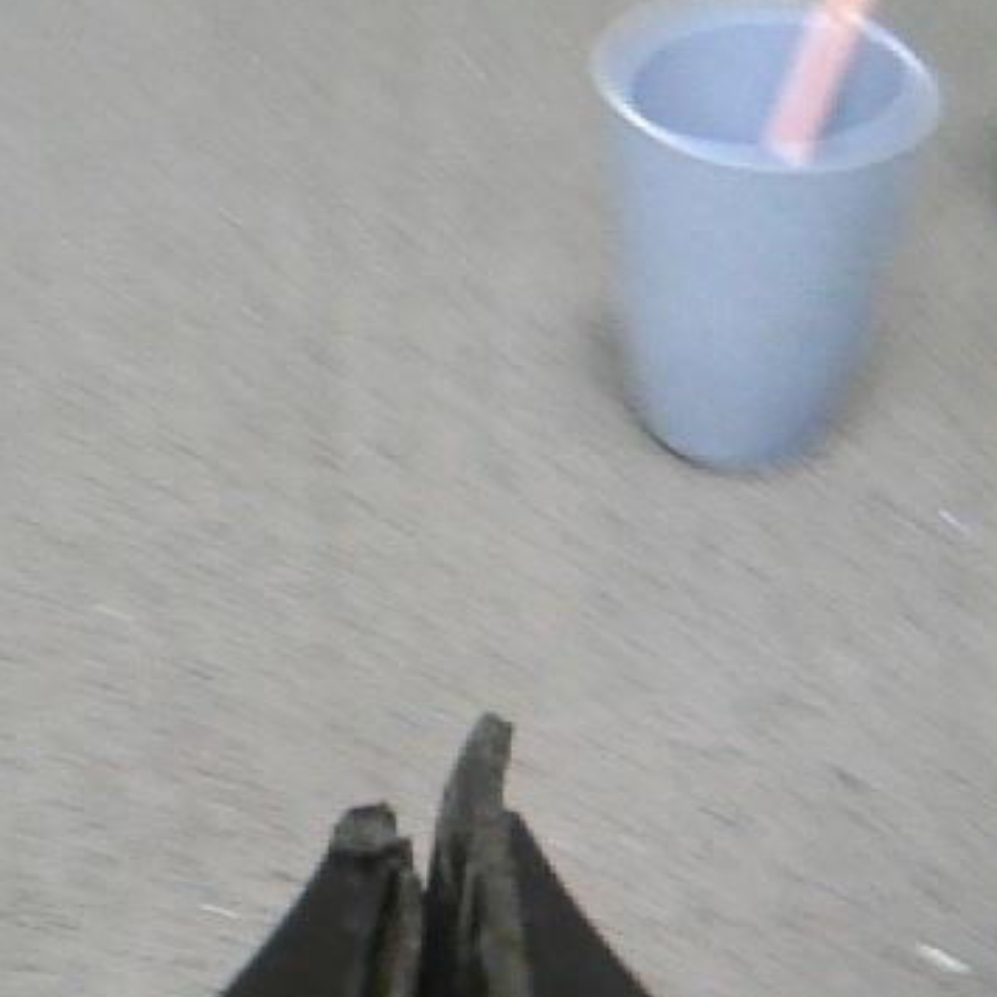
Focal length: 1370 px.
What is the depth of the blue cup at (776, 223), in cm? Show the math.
Physical span: about 6.9 cm
Edges: (620, 241), (896, 211)
Apparent span = sqrt((896 - 620)^2 + (241 - 211)^2) = 278 px
Distance = focal length * physical span / apparent span = 1370 * 6.9 / 278 = 34.0 cm
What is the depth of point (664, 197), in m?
0.343
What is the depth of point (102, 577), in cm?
39.1
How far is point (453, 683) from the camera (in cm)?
35.8
